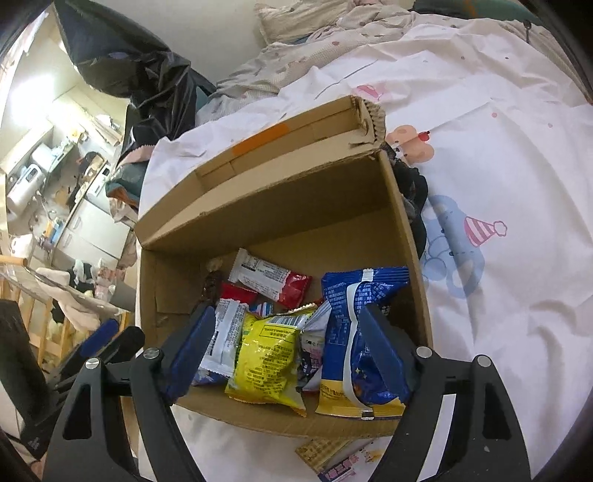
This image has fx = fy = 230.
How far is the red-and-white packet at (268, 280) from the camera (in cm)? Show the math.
True span: about 3.5 cm
Endpoints: (263, 294), (275, 265)
Span in pixels = sqrt((275 - 263)^2 + (294 - 265)^2) = 31 px
Depth = focal length * true span / span in pixels = 230 * 3.5 / 31 = 26.0 cm
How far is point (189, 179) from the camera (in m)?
0.354
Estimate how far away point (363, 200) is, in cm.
19.7
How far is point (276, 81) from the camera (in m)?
0.644
